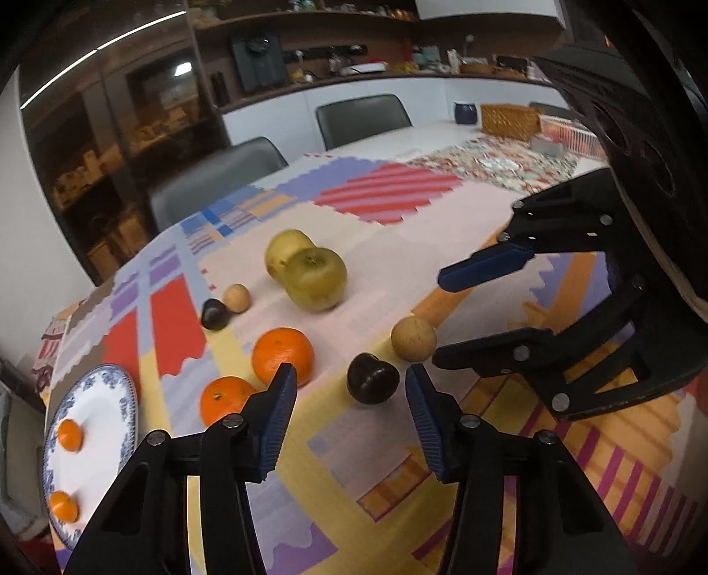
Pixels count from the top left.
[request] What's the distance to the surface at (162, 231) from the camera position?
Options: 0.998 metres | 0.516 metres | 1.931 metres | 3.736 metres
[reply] 0.516 metres
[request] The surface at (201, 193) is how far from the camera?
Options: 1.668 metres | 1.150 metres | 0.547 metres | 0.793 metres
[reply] 0.547 metres
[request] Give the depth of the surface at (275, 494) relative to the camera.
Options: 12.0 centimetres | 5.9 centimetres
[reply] 12.0 centimetres
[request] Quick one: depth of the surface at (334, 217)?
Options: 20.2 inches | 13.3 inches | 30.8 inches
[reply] 13.3 inches
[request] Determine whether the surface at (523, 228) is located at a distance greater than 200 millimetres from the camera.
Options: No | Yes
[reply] No
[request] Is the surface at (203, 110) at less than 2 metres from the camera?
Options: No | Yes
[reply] Yes
